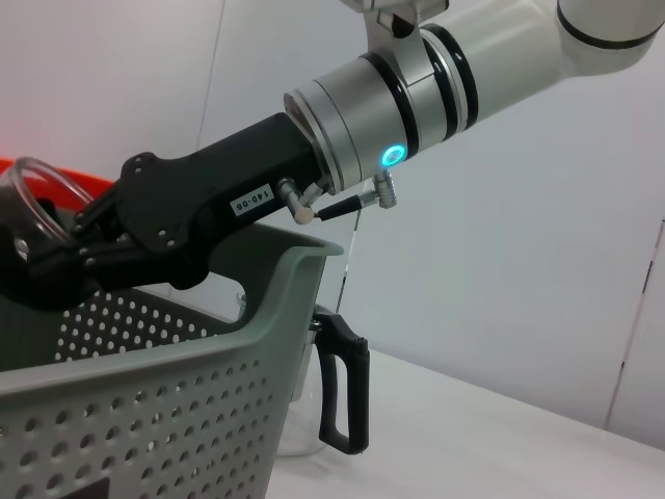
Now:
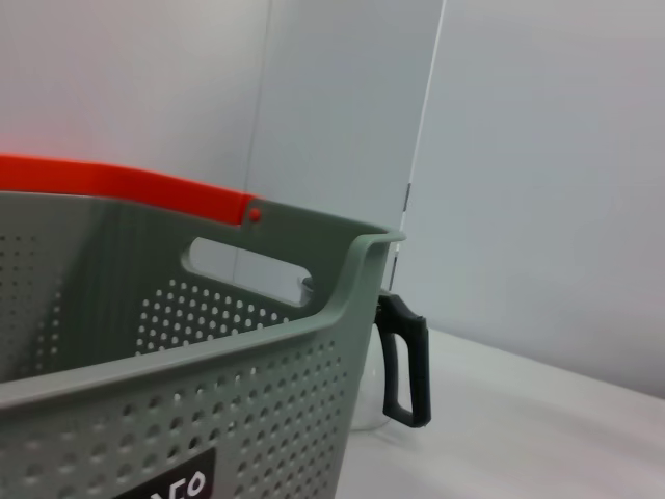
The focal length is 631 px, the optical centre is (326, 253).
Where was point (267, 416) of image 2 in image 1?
[175, 443]
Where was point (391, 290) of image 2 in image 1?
[337, 311]
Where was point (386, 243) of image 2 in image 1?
[321, 257]
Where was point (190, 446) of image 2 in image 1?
[77, 476]
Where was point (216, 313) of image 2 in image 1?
[141, 327]
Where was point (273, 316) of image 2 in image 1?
[202, 332]
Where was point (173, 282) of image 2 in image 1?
[97, 293]
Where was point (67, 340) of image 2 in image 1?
out of view
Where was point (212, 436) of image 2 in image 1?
[105, 464]
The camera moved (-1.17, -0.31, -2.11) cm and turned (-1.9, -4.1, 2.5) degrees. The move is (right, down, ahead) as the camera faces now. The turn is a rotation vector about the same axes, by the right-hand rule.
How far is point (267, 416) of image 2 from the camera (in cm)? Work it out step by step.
In image 1: (175, 443)
Lens distortion: small
Without the rotation = (175, 443) rotated by (1.9, 4.1, -2.5) degrees = (231, 423)
Disparity in x = 231 - 267 = -36 px
Pixels from centre = 231 - 326 = -95 px
Depth = (focal length * move right - pixels from centre * move ahead) / disparity = (631 * (-1.17) - (-95) * (-2.11)) / (-36) = (-738.27 - 200.45) / (-36) = -938.72 / (-36) = 26.1 cm
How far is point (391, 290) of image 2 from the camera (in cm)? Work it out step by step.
In image 1: (337, 311)
Lens distortion: small
Without the rotation = (337, 311) rotated by (1.9, 4.1, -2.5) degrees = (384, 289)
Disparity in x = 384 - 391 = -7 px, too small to triangulate
Depth by eye: about 98.0 cm
